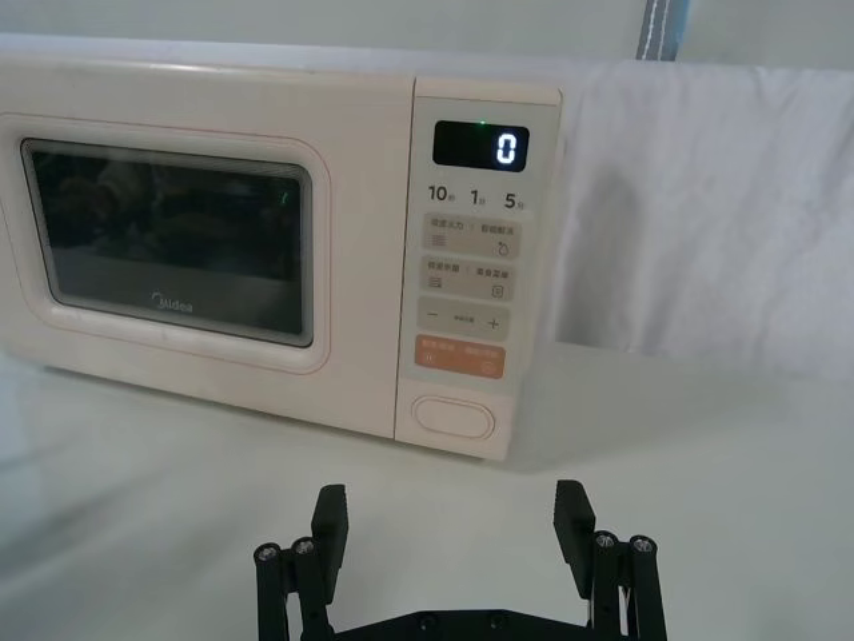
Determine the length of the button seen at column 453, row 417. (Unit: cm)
It comes to about 5.7 cm.

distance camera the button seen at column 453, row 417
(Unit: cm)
Its depth is about 36.1 cm.

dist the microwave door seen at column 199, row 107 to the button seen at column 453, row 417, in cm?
My estimate is 25.7 cm.

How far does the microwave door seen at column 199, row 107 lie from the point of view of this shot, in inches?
Roughly 12.7 in.

